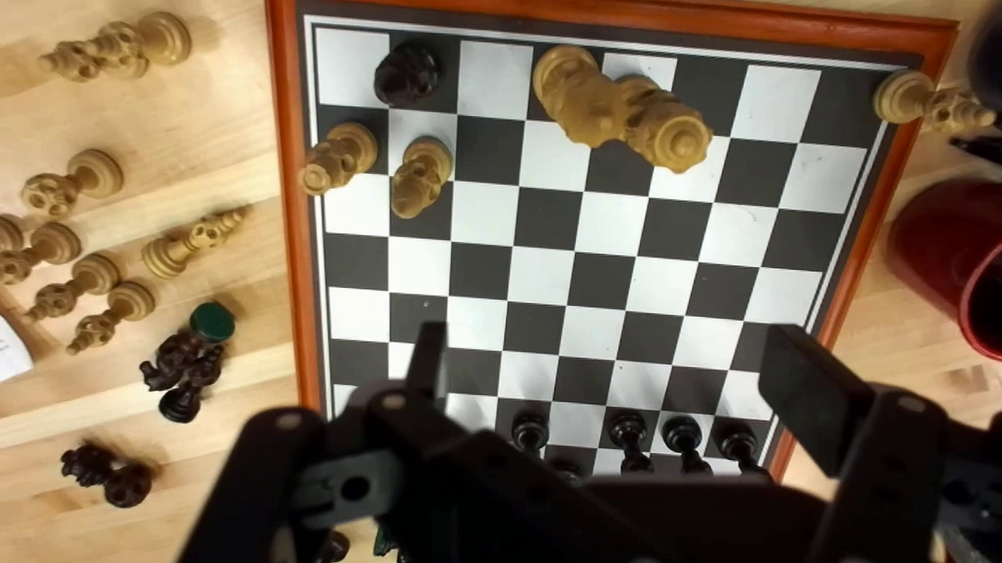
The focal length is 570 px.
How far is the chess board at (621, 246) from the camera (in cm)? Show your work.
Physical size ≈ 36.9 cm
Edge pixels: (288, 227), (862, 261)
Apparent size = sqrt((862 - 288)^2 + (261 - 227)^2) = 575 px
Depth = focal length * physical size / apparent size = 570 * 36.9 / 575 = 36.6 cm
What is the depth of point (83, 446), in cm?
47.0
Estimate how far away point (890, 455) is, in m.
0.092
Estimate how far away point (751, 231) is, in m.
0.356
